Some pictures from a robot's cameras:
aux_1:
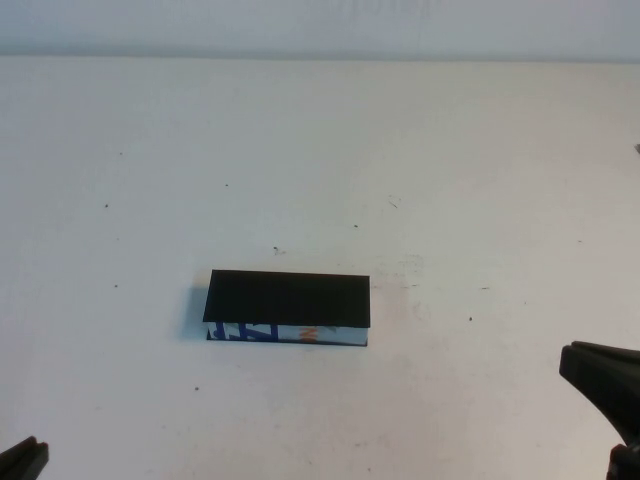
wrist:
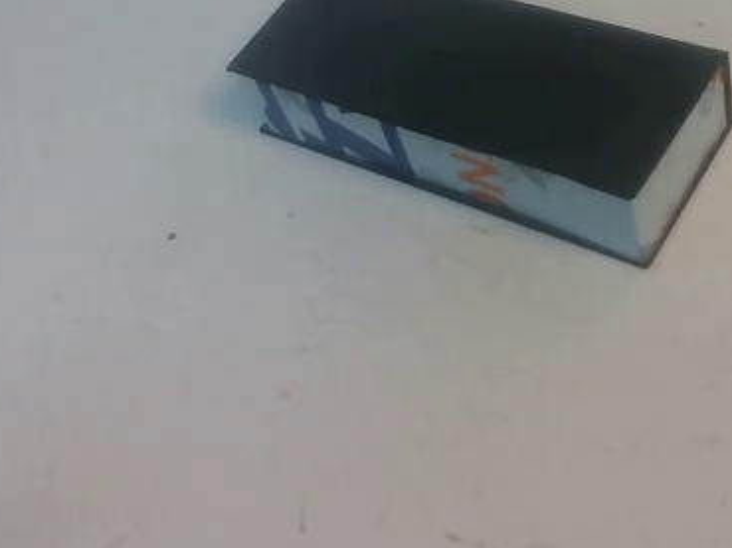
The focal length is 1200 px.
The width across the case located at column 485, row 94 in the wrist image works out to 7.7 centimeters.
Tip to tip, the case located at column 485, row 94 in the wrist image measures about 18.0 centimeters.
